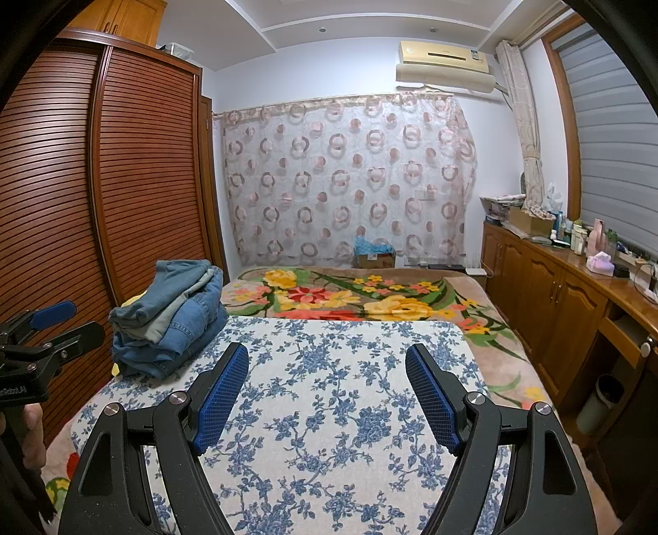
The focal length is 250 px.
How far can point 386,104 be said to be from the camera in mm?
1708

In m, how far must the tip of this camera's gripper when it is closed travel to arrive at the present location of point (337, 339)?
0.379

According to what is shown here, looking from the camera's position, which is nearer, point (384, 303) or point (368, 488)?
point (368, 488)

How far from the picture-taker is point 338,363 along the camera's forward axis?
0.433m

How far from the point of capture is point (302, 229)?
7.313 ft

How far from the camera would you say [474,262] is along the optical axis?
2093 millimetres

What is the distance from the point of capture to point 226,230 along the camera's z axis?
2278mm

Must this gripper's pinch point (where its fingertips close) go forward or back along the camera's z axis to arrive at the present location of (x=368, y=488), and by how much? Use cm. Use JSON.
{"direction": "forward", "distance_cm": 8.6}

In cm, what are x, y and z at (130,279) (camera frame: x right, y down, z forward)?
(-81.6, -0.7, 83.2)

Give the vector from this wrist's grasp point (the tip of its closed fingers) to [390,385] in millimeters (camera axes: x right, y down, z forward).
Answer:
(101, 130, 243)

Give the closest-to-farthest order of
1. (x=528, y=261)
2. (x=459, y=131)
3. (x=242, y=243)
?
(x=528, y=261)
(x=459, y=131)
(x=242, y=243)

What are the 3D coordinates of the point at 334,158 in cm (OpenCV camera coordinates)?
(6.8, -102.8, 196.4)

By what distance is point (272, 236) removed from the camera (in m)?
2.290

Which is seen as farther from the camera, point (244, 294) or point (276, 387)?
point (244, 294)

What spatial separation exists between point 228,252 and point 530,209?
8.741 ft

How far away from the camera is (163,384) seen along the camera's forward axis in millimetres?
369

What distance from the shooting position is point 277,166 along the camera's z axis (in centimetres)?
204.9

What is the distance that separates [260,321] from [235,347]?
0.484 metres

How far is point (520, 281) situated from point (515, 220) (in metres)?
0.466

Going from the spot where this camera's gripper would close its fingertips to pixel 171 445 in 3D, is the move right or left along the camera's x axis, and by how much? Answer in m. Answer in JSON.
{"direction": "left", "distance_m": 0.047}

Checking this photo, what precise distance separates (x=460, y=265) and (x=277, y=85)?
7.594 feet

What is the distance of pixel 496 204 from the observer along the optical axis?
68.65 inches

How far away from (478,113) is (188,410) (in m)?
2.538

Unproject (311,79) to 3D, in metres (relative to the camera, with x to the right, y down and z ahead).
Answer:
(-0.129, -1.741, 1.701)

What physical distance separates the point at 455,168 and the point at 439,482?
2.212m

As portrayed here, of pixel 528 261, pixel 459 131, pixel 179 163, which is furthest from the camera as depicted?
pixel 459 131

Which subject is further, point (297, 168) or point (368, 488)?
point (297, 168)
